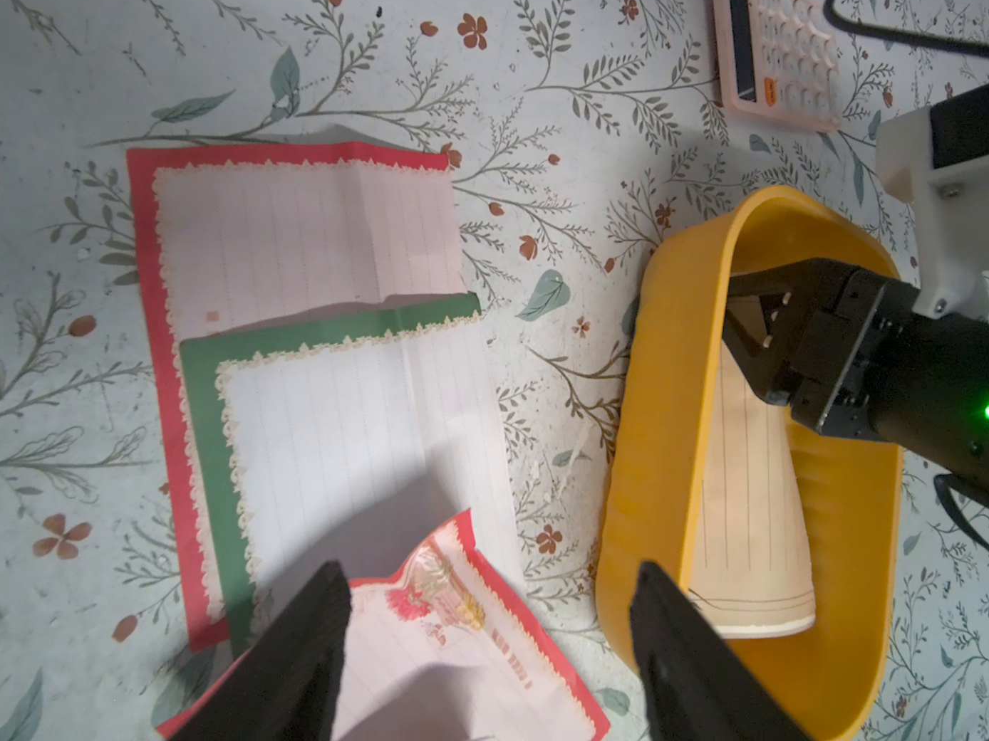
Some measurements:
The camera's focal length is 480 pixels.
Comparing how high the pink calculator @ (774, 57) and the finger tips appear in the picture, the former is higher.
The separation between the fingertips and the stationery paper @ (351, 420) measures 11.1 cm.
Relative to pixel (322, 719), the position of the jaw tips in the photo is higher.
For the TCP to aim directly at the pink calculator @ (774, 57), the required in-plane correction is 18.5 cm to the right and 8.7 cm up.
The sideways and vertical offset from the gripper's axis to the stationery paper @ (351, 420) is 5.4 cm to the left and 3.4 cm down.
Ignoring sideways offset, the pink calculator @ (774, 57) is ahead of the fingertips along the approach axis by 28.2 cm.
